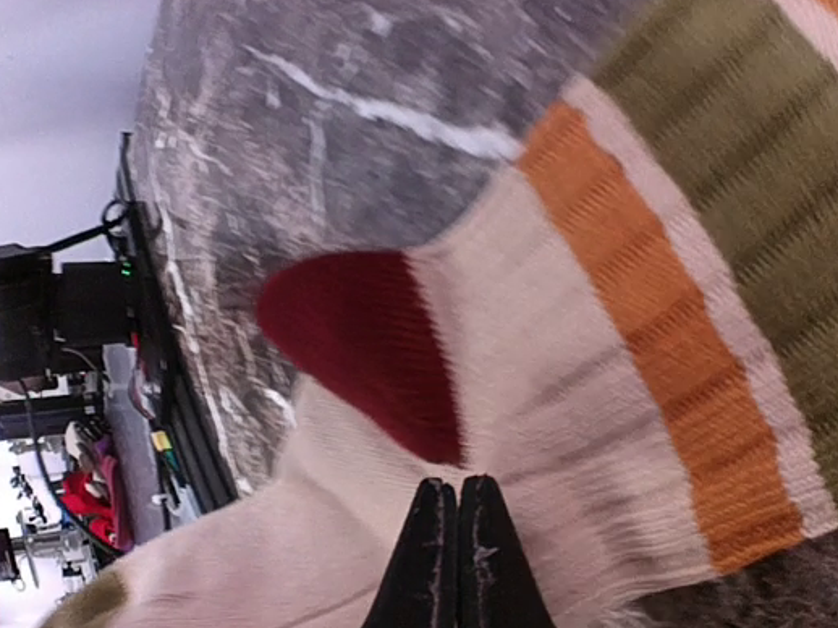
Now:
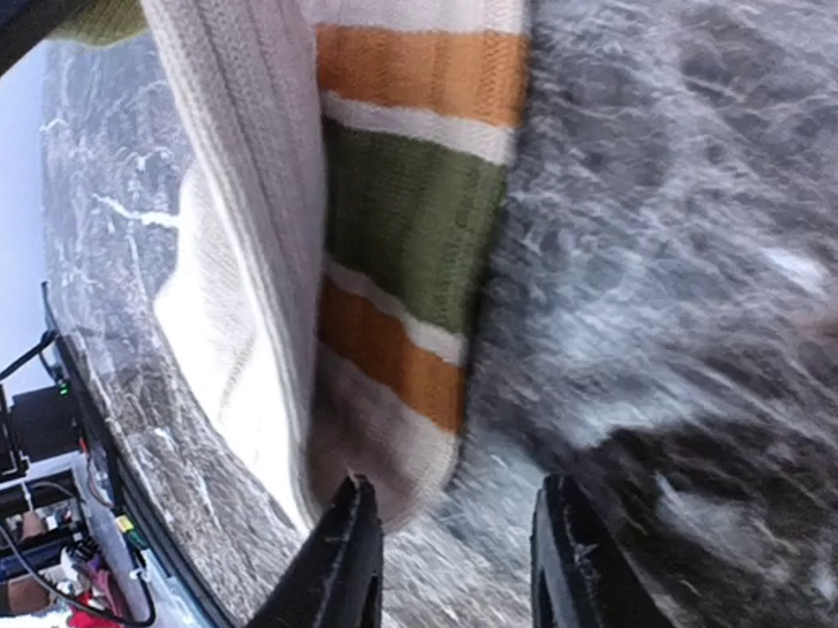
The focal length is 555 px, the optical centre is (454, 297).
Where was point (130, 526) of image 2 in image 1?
[168, 447]
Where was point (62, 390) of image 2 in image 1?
[123, 271]
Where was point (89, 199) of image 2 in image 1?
[238, 53]
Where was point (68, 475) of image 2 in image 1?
[98, 348]
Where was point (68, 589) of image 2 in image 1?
[67, 464]
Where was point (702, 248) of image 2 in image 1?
out of view
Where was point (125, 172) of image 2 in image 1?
[332, 29]
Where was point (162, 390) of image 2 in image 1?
hidden
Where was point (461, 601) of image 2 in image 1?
out of view
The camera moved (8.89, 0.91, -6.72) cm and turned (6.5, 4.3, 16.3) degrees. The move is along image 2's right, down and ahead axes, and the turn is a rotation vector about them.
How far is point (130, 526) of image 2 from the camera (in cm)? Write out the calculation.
In image 1: (168, 447)
Lens distortion: too large to triangulate
Depth by eye ≈ 39.5 cm
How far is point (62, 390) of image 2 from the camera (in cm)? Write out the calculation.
In image 1: (123, 271)
Lens distortion: too large to triangulate
Depth by eye ≈ 40.1 cm
